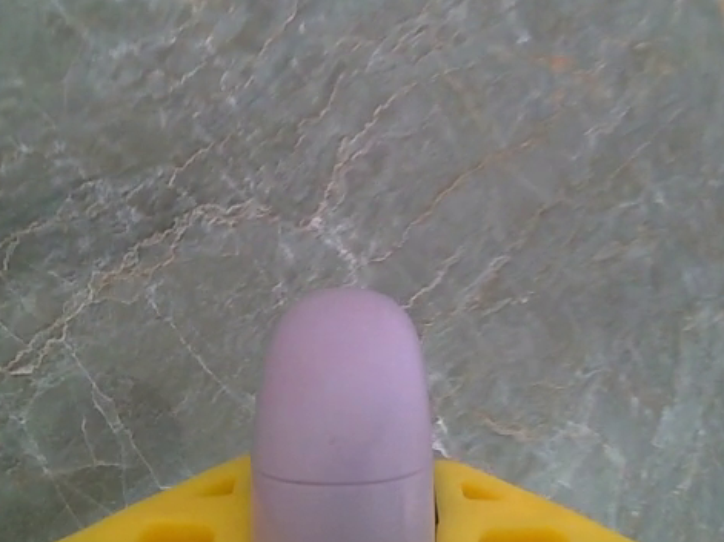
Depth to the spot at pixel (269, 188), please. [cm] About 17.1 cm
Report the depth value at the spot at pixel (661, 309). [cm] About 26.7 cm
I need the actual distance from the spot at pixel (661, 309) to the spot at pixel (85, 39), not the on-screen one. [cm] About 24.4 cm
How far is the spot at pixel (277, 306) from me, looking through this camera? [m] About 0.163 m
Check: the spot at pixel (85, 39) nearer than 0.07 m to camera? No
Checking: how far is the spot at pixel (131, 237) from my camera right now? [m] About 0.145 m
